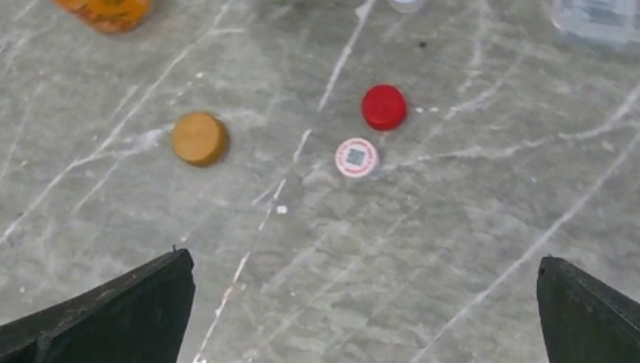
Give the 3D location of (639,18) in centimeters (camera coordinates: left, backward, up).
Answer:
(-21.3, -37.3, 10.9)

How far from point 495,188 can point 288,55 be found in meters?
0.186

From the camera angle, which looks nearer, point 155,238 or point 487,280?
point 487,280

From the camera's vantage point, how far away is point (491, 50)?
1.375 feet

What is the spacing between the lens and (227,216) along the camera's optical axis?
0.440 meters

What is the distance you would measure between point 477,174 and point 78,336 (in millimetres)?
338

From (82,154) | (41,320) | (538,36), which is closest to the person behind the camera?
(41,320)

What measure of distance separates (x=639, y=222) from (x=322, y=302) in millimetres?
220

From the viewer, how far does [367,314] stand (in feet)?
1.313

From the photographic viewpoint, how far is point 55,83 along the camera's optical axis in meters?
0.502

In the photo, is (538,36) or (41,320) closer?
(41,320)

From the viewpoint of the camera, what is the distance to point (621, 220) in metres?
0.372

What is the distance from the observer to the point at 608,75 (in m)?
0.394

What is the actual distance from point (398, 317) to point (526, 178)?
129 mm

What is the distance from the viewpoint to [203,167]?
17.86 inches

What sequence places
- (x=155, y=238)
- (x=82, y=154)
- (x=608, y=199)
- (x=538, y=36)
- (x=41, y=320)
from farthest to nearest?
(x=82, y=154), (x=155, y=238), (x=538, y=36), (x=608, y=199), (x=41, y=320)

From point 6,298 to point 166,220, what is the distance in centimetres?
13.8

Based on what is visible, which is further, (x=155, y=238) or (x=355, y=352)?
(x=155, y=238)

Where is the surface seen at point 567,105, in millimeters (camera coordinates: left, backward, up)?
(-173, -397, 53)

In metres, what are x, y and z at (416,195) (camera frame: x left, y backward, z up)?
(-0.068, -0.410, -0.010)

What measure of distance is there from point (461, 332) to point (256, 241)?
0.158 metres

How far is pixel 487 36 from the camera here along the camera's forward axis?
1.385ft

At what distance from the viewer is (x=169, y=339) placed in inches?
5.45
